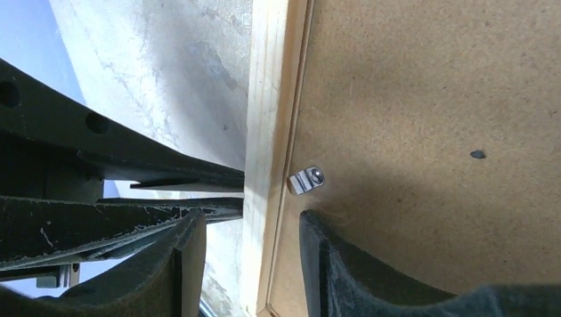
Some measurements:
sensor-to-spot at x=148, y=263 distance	0.089 metres.
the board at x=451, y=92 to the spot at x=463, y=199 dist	0.027 metres.
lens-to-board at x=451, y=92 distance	0.091 metres.
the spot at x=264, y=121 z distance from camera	0.136 metres.
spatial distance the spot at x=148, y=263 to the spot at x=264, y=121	0.065 metres.
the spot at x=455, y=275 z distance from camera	0.108 metres.
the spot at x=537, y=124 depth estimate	0.080 metres.
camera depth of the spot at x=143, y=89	0.264 metres.
